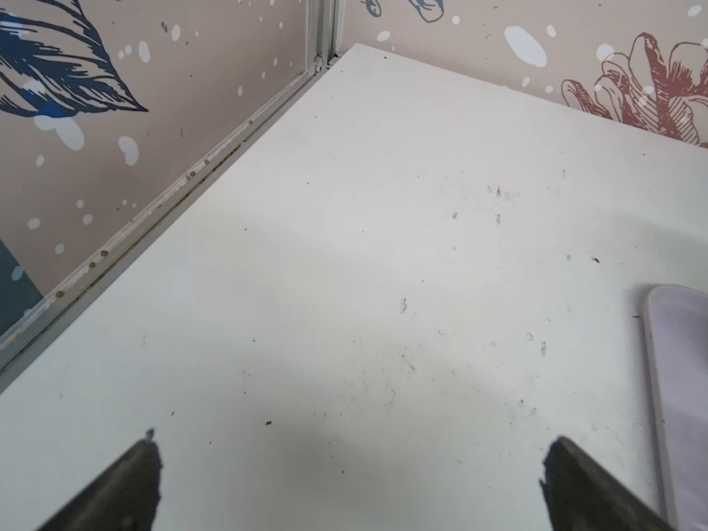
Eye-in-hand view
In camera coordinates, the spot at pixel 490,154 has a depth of 16.0 in.
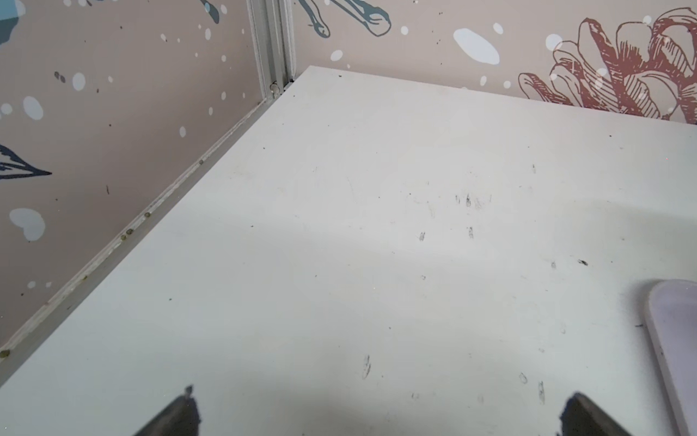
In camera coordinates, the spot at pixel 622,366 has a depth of 8.3 in.
